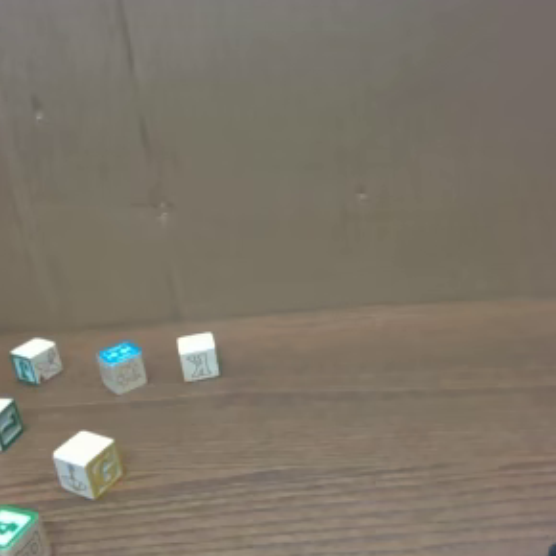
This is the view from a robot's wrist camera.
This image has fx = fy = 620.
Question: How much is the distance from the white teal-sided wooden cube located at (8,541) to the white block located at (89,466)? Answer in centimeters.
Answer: Close to 7.2 centimeters.

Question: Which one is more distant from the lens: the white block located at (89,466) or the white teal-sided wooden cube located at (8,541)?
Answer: The white block is more distant.

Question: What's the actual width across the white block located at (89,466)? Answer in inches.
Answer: It measures about 1.8 inches.

